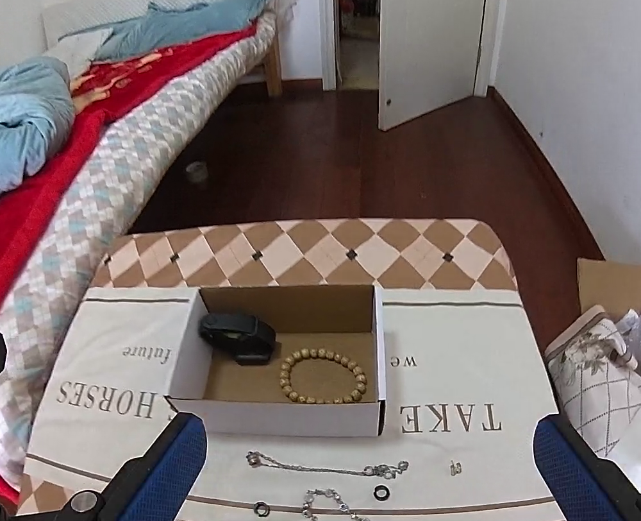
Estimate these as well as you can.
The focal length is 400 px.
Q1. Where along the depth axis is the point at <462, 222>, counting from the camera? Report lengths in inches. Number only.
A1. 20.9

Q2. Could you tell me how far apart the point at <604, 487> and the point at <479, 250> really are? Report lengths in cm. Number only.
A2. 45.6

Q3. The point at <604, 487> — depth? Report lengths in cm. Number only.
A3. 5.8

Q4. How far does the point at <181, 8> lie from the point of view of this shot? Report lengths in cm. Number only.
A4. 170.6

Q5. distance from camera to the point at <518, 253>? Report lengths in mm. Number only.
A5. 1115

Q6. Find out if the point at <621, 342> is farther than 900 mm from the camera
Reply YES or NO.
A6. NO.

